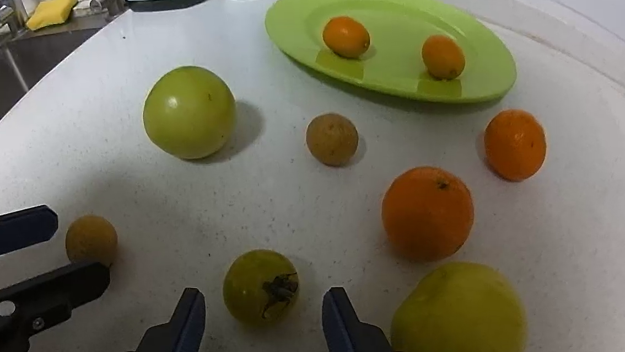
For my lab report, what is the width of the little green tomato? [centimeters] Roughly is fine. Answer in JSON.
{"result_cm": 3}
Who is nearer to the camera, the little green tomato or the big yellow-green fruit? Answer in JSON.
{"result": "big yellow-green fruit"}
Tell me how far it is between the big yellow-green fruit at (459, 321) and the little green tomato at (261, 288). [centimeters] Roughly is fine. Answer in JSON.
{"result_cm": 7}
